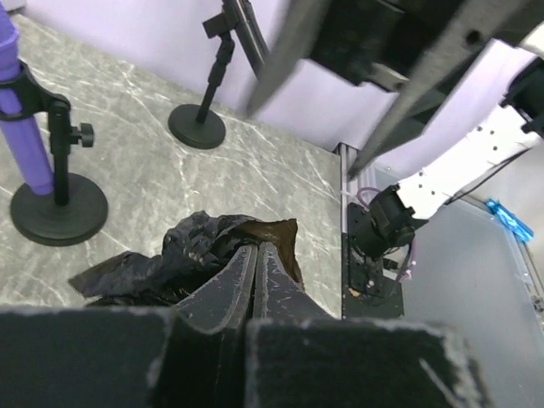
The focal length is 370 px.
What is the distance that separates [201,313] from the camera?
7.7 cm

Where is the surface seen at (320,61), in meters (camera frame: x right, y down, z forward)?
(0.030, -0.088, 0.227)

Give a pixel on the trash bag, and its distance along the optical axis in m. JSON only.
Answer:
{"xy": [178, 260], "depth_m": 0.137}

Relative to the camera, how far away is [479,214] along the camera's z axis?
0.966 metres

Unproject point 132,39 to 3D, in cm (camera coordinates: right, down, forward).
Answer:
(-28.7, -33.8, 75.1)

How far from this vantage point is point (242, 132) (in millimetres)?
762

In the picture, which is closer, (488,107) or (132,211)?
(132,211)

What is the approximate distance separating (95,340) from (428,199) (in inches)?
22.55

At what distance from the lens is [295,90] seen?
0.794 metres

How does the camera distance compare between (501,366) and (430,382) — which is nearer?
(430,382)

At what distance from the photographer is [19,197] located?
0.470m

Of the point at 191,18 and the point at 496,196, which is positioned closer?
the point at 191,18

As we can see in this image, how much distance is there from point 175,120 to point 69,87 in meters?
0.186

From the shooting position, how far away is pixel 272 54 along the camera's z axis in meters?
0.173

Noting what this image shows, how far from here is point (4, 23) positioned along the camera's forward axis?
294 millimetres

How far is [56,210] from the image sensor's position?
479mm

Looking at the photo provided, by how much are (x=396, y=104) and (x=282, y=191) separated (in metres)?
0.539

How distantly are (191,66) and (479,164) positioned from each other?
23.11 inches
